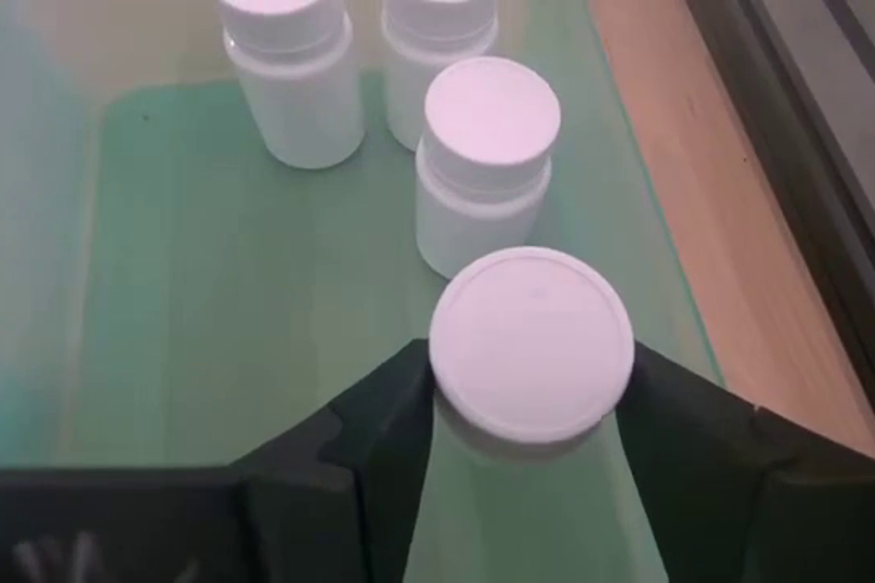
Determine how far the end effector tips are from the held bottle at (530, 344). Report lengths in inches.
Approx. 0.7 in.
